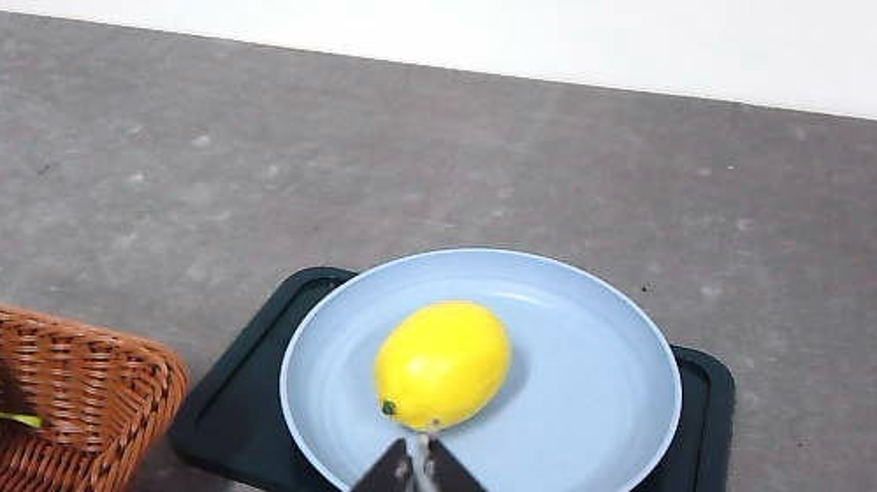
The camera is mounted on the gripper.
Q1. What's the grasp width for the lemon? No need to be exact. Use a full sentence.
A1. A gripper closing on the lemon needs an opening of about 3 inches.

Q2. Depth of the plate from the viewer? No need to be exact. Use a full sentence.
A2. Measured from the camera, the plate is 16 inches away.

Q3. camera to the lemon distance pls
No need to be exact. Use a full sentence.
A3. The estimated depth of the lemon from the camera is 14 inches.

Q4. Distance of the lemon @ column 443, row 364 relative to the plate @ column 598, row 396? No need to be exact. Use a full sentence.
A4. The real-world distance between the plate and the lemon is approximately 4 inches.

